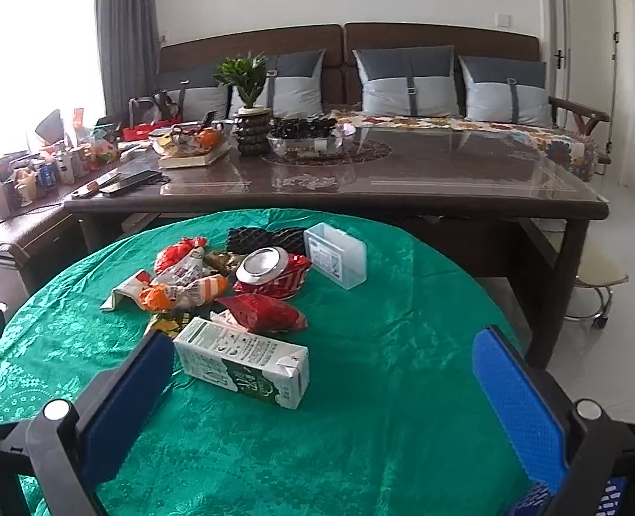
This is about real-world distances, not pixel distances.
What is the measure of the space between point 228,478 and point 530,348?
0.872 m

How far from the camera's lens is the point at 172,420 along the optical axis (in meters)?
0.279

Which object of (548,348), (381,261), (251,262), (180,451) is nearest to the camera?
(180,451)

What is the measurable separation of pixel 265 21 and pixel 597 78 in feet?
8.833

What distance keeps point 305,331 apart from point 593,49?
3357mm

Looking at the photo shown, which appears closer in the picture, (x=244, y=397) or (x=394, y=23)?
(x=244, y=397)

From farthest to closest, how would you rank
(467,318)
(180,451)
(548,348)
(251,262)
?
(548,348), (251,262), (467,318), (180,451)

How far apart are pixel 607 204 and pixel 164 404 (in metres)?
0.837

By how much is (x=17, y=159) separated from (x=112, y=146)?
0.480m

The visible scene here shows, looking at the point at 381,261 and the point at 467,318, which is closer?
the point at 467,318

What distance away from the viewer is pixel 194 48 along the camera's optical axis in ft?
6.646

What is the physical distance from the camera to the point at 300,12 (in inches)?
73.99

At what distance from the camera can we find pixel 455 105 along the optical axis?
1.830 metres

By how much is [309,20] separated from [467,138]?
1.478 meters

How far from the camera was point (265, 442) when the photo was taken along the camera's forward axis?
0.266 meters

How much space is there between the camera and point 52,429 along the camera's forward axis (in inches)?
2.20

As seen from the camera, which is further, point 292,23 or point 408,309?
point 292,23

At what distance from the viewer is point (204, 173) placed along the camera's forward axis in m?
0.846

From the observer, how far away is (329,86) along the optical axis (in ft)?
6.589

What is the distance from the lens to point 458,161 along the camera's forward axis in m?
0.832

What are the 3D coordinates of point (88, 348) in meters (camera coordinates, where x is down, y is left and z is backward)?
(0.111, 0.268, -0.354)

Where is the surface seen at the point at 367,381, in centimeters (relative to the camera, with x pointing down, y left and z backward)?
(11.5, -4.6, -31.9)

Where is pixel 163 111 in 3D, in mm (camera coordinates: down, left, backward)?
(-815, 874, -1781)
